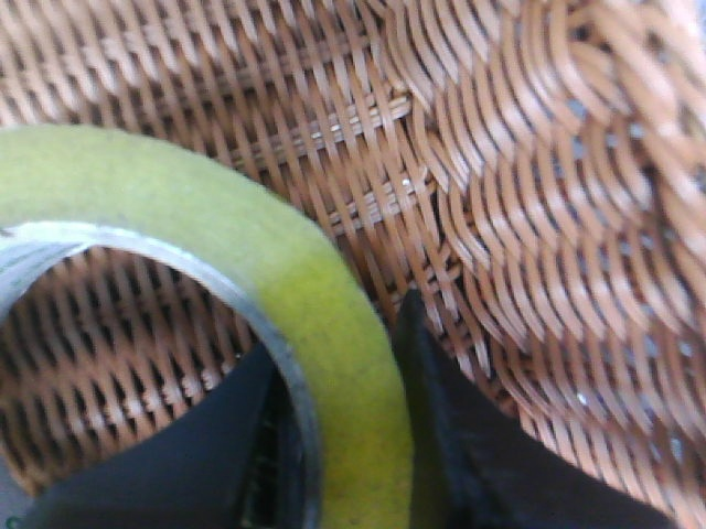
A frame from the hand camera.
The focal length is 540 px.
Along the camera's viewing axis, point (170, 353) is 6in out.
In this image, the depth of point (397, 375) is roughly 4in.
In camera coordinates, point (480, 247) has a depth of 5in.
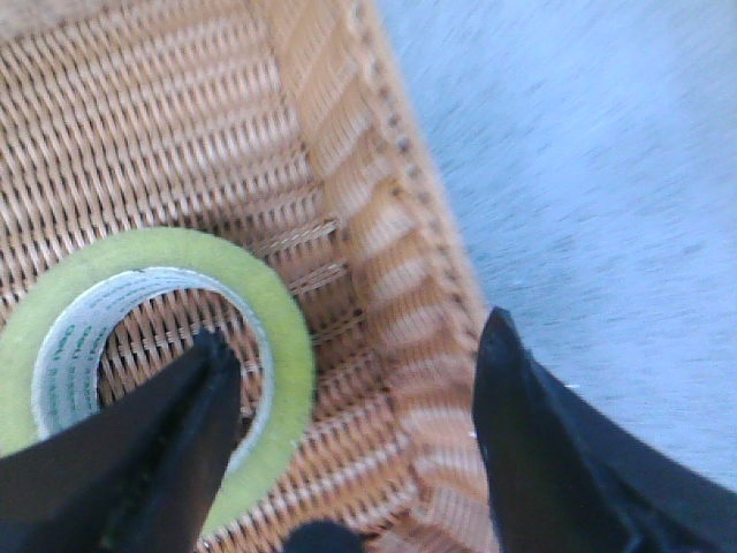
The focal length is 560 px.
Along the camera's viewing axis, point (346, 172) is 10in out.
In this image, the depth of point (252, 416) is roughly 10in.
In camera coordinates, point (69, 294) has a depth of 8in.
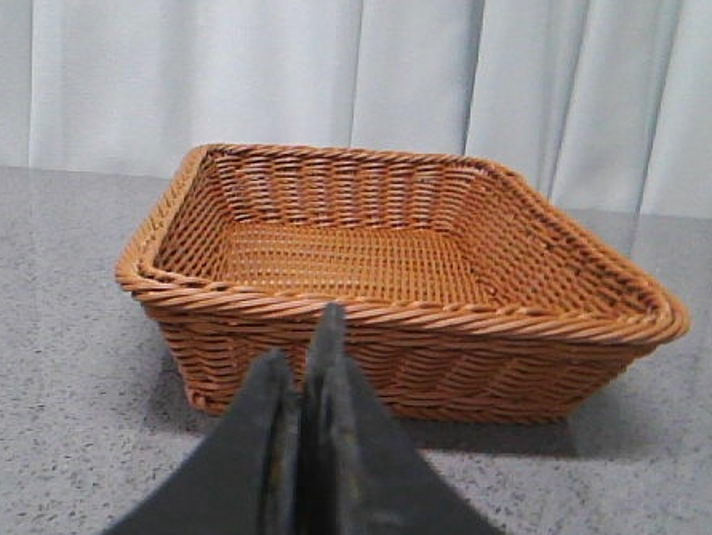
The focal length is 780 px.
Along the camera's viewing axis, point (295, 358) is 13in out.
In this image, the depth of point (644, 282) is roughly 15in.
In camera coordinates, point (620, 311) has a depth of 15in.
